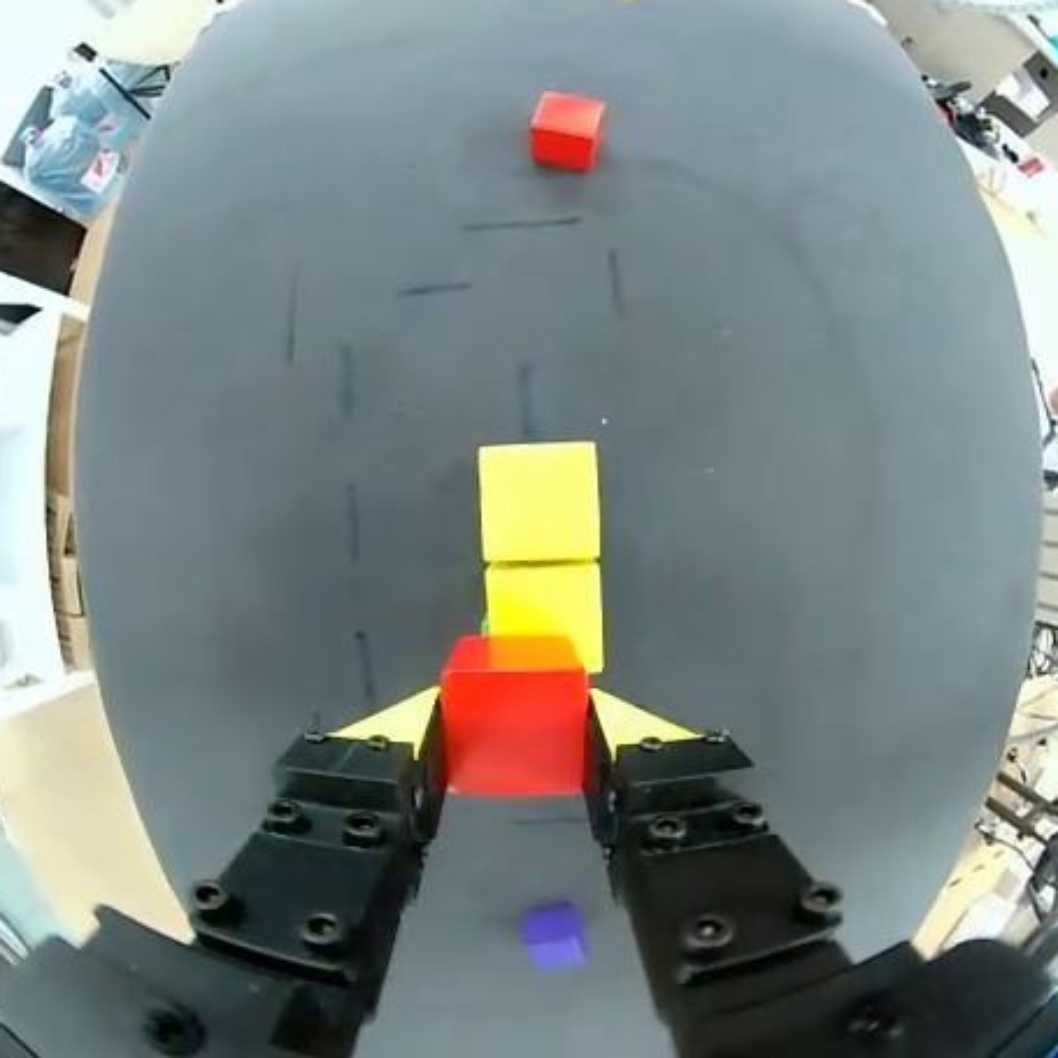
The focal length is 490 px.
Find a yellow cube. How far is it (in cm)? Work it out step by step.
Position in the image: (540, 489)
Endpoints: (482, 502), (598, 502)
Span in pixels = 598 − 482 = 116 px
Physical span ≈ 3.0 cm
Depth = focal length × physical span / span in pixels = 490 × 3.0 / 116 = 12.7 cm
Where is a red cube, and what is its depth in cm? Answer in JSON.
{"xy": [566, 122], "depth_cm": 17.9}
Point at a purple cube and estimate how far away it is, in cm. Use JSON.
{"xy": [549, 928], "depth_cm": 20.2}
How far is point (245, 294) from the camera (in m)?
0.221
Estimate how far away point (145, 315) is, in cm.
22.4
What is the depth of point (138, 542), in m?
0.227
